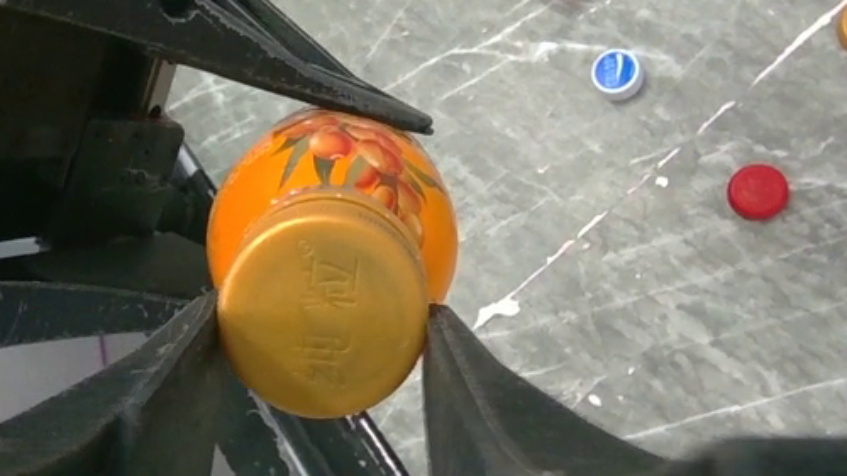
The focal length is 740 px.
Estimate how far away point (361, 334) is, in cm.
13.3
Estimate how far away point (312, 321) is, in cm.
13.3
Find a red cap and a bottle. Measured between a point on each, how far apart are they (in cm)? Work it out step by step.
Red cap: pixel (759, 183), depth ≈ 42.3 cm
Bottle: pixel (331, 243), depth ≈ 13.1 cm
Difference across the image ≈ 24.1 cm
Depth difference = 42.3 - 13.1 = 29.2 cm
Distance = √(difference across the image² + depth difference²) = √(24.1² + 29.2²) = 37.9 cm
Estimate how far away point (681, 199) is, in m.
0.45
